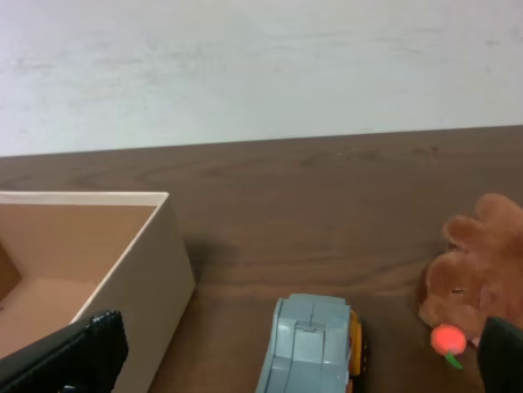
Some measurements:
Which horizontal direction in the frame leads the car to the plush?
right
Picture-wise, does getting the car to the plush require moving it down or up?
up
